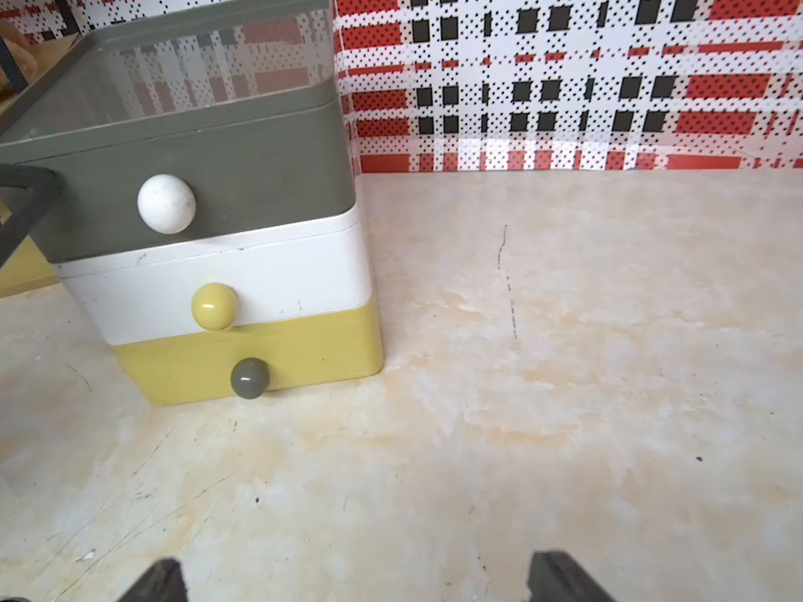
in-plane offset from the gripper's centerline to the round white knob at pixel (163, 196): 10.3cm to the left / 3.1cm up
the yellow knob at pixel (215, 300) along-axis offset from fingertips: 21.1cm
the glossy round knob at pixel (248, 374) left/right of gripper: Left
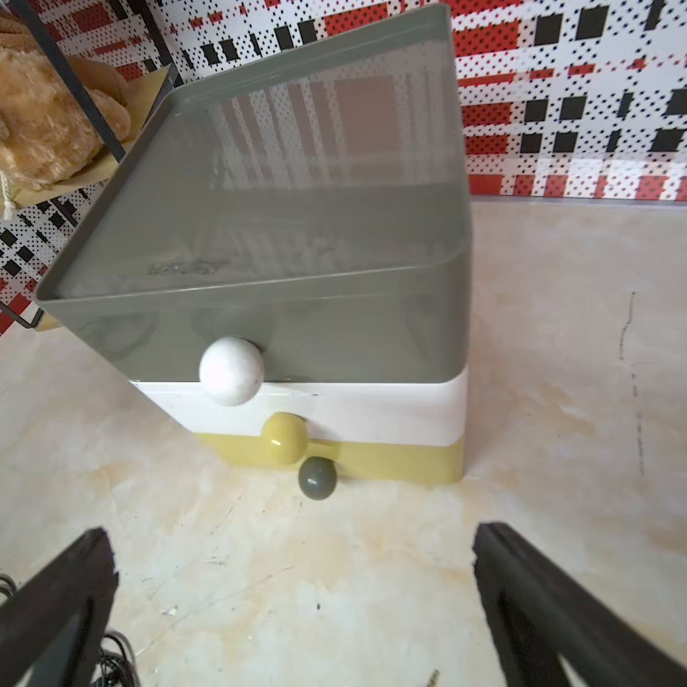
in-plane offset from the gripper's centerline to the round white knob at pixel (232, 366): 2.6cm to the left / 0.5cm up
the round white knob at pixel (232, 366) along-axis offset from fingertips: 7.9cm
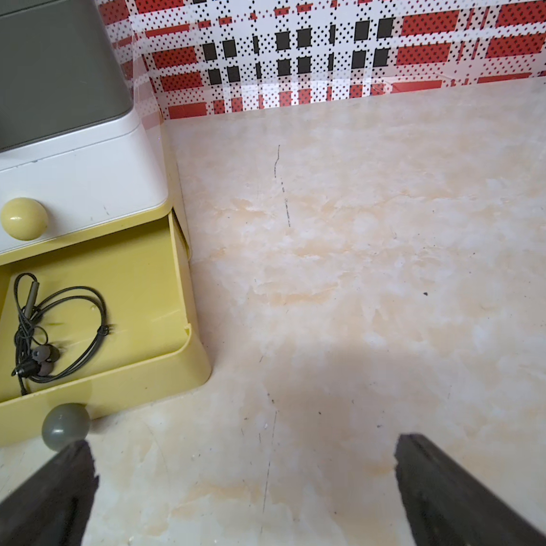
in-plane offset from the gripper's centerline to the drawer at pixel (98, 183): 11.1cm to the left / 4.0cm up
the yellow knob at pixel (25, 217) along-axis offset from fingertips: 15.7cm
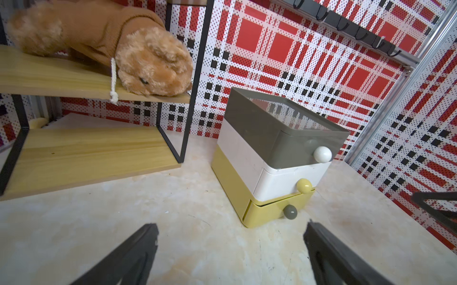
the white knob at pixel (322, 152) along-axis offset from fingertips: 18.0cm
